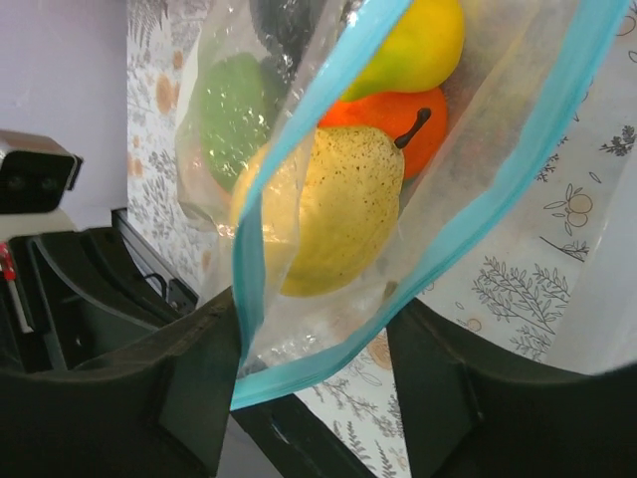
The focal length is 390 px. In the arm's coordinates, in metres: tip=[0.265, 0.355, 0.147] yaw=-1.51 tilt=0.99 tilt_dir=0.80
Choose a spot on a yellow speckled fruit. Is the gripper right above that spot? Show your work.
Yellow speckled fruit: at (348, 208)
Spot straight below the gripper: (350, 282)
Gap right in the picture ≈ 0.001 m
Gap up in the picture ≈ 0.031 m
Picture right, in the arm's axes = (cos(yaw), sin(yaw)) = (cos(-1.51), sin(-1.51)) = (0.061, -0.998)
Picture up, in the arm's axes = (-sin(yaw), cos(yaw)) = (0.998, 0.061)
Move = gap right × picture right + gap up × picture up = 0.001 × (0.061, -0.998) + 0.031 × (0.998, 0.061) = (0.031, 0.001) m
Target = tip + move = (0.265, 0.355) + (0.031, 0.001) = (0.296, 0.356) m
Distance to move = √(0.031² + 0.001²) = 0.031 m
Lined up (within 0.02 m)? 0.031 ≥ 0.02, so no
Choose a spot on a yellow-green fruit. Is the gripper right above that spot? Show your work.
Yellow-green fruit: at (419, 55)
Spot straight below the gripper: (350, 282)
Gap right in the picture ≈ 0.007 m
Gap up in the picture ≈ 0.093 m
Picture right, in the arm's axes = (cos(yaw), sin(yaw)) = (cos(-1.51), sin(-1.51)) = (0.061, -0.998)
Picture up, in the arm's axes = (-sin(yaw), cos(yaw)) = (0.998, 0.061)
Move = gap right × picture right + gap up × picture up = 0.007 × (0.061, -0.998) + 0.093 × (0.998, 0.061) = (0.093, -0.001) m
Target = tip + move = (0.265, 0.355) + (0.093, -0.001) = (0.358, 0.354) m
Distance to move = √(0.093² + (-0.001)²) = 0.093 m
Lined up (within 0.02 m)? 0.093 ≥ 0.02, so no
